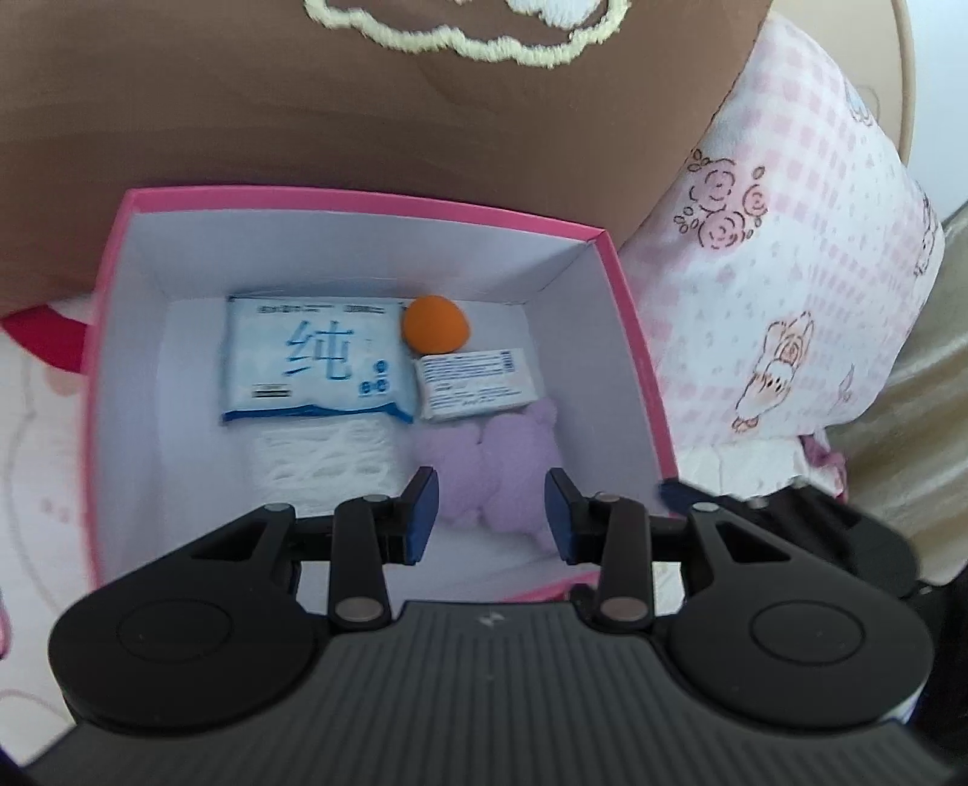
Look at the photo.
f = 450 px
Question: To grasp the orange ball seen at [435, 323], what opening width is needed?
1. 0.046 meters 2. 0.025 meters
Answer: 1. 0.046 meters

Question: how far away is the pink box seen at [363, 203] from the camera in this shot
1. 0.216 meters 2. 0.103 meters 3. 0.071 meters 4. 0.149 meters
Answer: 1. 0.216 meters

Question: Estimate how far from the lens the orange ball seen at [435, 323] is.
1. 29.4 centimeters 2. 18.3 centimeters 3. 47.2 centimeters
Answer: 1. 29.4 centimeters

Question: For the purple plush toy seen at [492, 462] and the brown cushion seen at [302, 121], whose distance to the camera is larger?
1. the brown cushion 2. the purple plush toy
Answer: 2. the purple plush toy

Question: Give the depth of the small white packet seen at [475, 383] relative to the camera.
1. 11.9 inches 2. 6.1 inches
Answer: 1. 11.9 inches

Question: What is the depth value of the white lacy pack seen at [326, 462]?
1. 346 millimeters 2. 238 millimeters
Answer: 2. 238 millimeters

